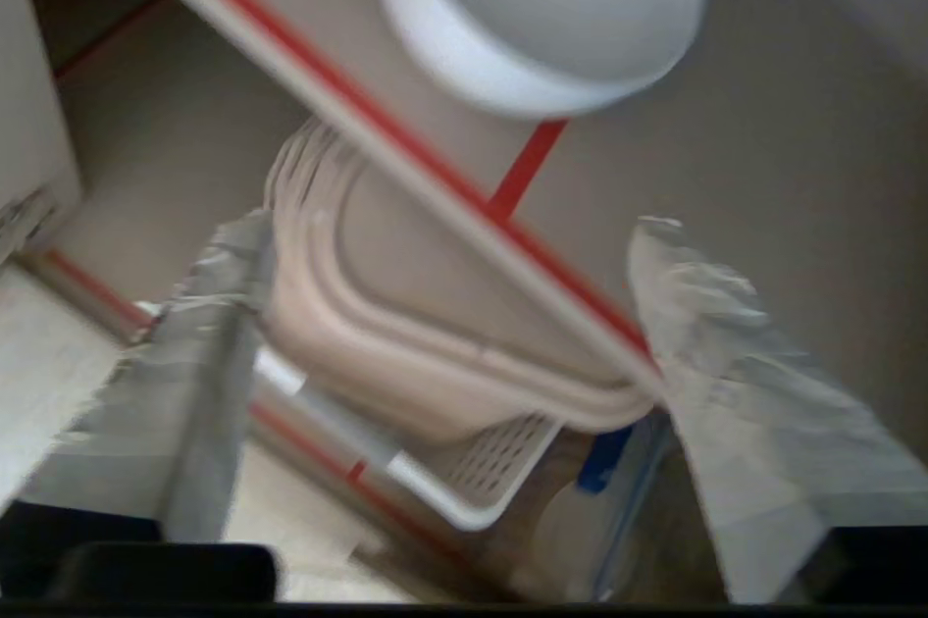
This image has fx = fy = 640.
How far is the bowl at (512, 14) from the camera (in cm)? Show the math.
True span ≈ 10.6 cm
Edges: (386, 14), (701, 14)
Span in the image = 701 - 386 = 315 px
Depth = focal length · true span / span in the image = 640 · 10.6 / 315 = 21.5 cm
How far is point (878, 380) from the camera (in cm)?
30.4
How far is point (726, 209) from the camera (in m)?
0.290
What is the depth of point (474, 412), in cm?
45.6
